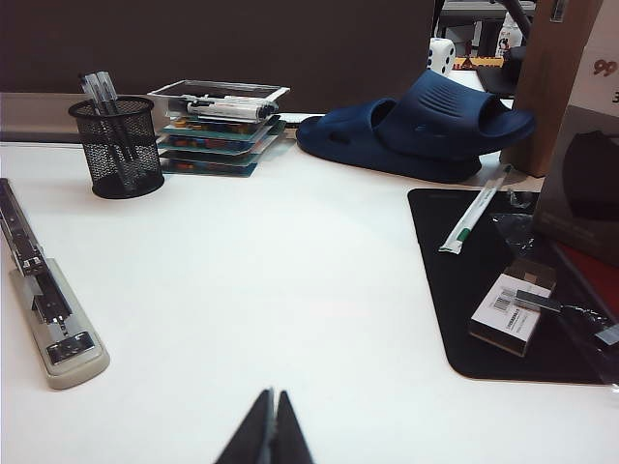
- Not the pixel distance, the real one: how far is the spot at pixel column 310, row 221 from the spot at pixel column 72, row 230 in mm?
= 246
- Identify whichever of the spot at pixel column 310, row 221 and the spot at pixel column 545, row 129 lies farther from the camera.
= spot at pixel column 545, row 129
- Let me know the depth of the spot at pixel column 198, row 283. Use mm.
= 376
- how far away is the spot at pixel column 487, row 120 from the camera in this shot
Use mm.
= 551
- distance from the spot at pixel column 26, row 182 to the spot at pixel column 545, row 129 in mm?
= 653
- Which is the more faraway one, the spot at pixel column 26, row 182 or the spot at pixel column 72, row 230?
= spot at pixel column 26, row 182
